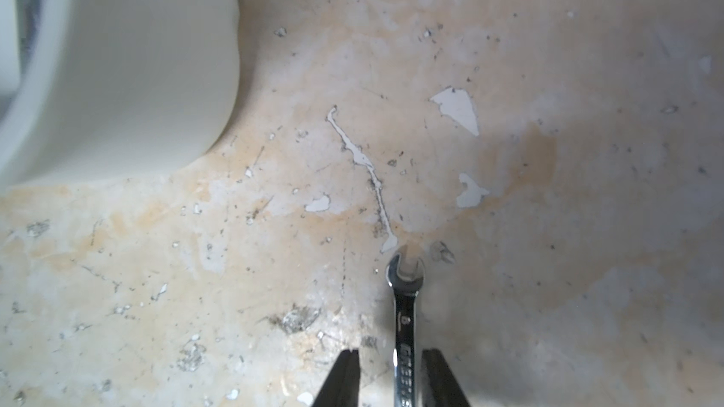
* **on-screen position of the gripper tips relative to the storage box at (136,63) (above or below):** below
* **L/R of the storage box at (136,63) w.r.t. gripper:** left
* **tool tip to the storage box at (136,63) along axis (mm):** 8
